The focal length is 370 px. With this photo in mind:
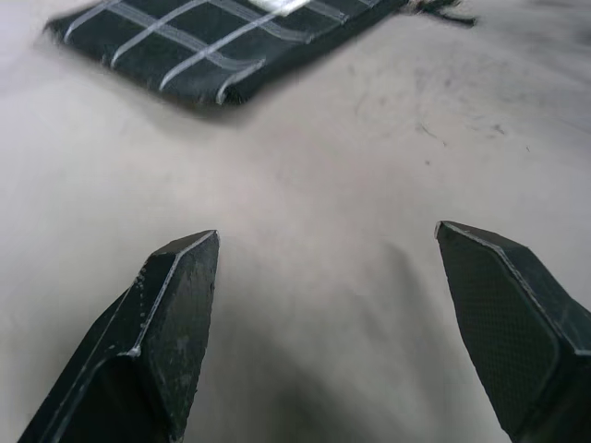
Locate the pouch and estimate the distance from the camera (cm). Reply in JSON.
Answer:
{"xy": [213, 46], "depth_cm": 17.1}

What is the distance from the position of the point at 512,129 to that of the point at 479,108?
19 millimetres

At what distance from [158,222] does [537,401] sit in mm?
105

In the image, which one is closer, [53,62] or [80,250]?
[80,250]

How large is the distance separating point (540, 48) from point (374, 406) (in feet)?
0.788

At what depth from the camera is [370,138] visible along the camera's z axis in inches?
5.99

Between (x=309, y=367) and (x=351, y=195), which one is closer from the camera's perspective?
(x=309, y=367)

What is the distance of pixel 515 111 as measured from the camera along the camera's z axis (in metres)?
0.173

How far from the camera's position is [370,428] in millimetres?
83

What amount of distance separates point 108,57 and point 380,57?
139 millimetres

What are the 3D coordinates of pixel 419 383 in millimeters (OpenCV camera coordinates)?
(30, 39, 89)

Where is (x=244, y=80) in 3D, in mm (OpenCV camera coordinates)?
(-23, -63, 157)

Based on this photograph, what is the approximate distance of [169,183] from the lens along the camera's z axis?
5.02 inches

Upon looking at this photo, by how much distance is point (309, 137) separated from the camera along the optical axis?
0.489ft

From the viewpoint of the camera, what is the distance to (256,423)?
81mm

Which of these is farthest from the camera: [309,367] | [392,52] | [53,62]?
[392,52]

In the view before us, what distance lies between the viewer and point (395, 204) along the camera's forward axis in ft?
0.421

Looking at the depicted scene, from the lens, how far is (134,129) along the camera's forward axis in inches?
5.69
